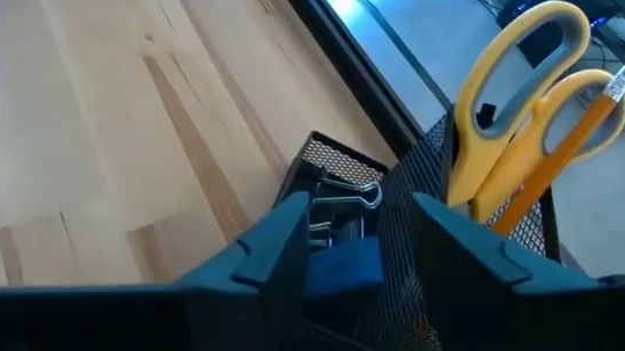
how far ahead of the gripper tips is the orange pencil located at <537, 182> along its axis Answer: 5.0 cm ahead.
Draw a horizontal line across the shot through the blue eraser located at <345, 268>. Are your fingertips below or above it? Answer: In the shot, the fingertips are above the blue eraser located at <345, 268>.
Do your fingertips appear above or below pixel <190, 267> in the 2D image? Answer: The fingertips appear above pixel <190, 267> in the 2D image.
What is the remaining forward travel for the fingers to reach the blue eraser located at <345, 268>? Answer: Approx. 3.7 cm.
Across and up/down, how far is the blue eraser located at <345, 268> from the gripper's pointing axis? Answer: Move 0.3 cm left and 5.1 cm down.
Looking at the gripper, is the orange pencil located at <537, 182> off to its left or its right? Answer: Right!
